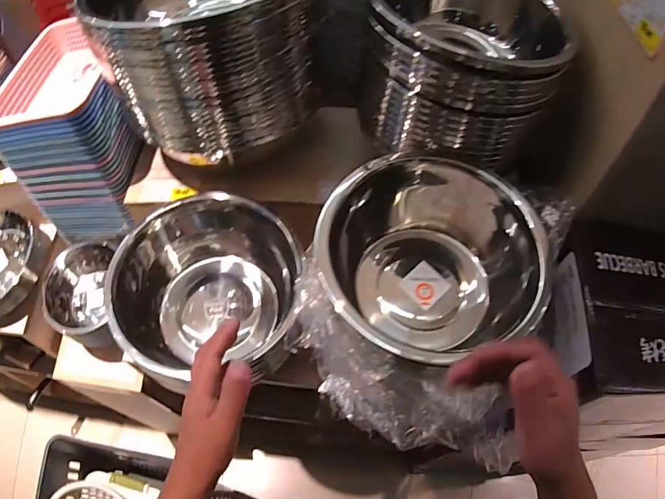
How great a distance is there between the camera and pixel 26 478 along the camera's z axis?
46.69 inches

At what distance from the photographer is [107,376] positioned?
0.707 metres

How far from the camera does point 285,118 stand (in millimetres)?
577

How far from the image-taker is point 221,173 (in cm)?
63.8

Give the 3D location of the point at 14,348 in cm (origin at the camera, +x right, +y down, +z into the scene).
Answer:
(-76.7, 21.4, 88.6)

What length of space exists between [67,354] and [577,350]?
831 mm

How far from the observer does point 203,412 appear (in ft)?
1.163

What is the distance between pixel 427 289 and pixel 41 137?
0.542 m

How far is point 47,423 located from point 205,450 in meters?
1.370

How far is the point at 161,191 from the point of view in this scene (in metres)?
0.628

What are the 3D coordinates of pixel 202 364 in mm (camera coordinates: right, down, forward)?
(-116, 101, 384)

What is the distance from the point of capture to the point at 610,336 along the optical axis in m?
0.406

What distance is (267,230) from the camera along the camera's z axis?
1.925 feet

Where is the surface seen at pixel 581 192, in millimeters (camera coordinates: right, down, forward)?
(275, -71, 448)

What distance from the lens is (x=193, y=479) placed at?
0.335 metres
